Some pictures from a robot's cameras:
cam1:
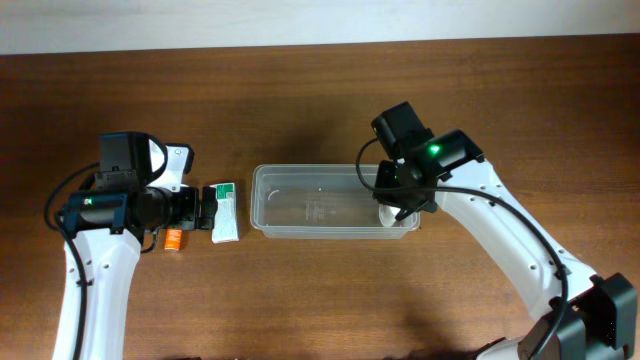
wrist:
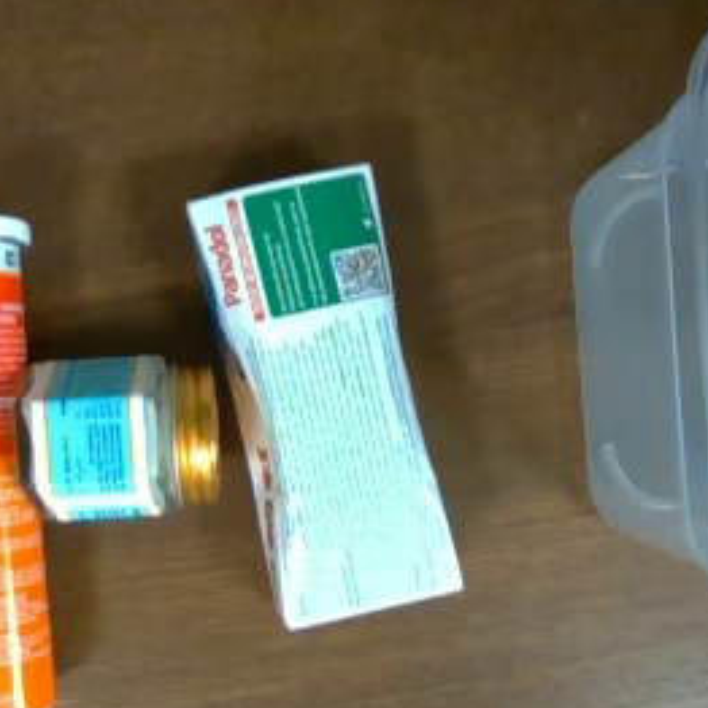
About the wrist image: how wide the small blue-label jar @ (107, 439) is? Roughly 5 centimetres
